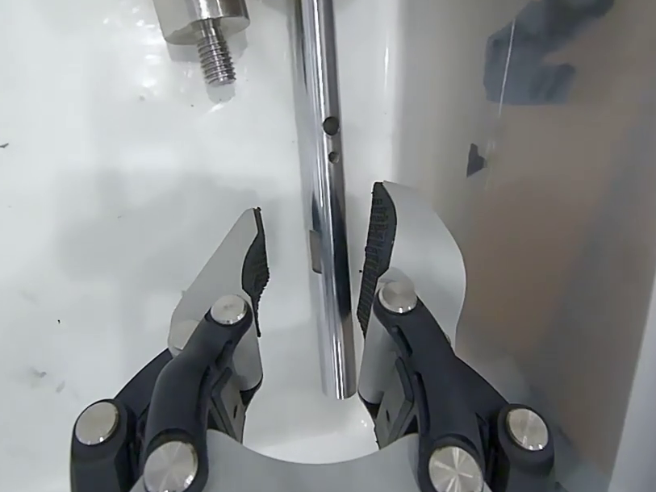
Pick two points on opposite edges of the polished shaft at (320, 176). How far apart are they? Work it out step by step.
Physical span: about 1.3 cm
Edge pixels: (303, 178), (343, 175)
Span in the image = sqrt((343 - 303)^2 + (178 - 175)^2) = 40 px
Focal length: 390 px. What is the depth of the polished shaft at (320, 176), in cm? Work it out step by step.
Depth = focal length * physical span / span in the image = 390 * 1.3 / 40 = 12.7 cm
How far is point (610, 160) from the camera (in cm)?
6.9
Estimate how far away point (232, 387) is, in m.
0.08
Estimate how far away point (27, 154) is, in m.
0.11
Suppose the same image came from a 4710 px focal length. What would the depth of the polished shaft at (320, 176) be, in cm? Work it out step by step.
Depth = focal length * physical span / span in the image = 4710 * 1.3 / 40 = 153.1 cm
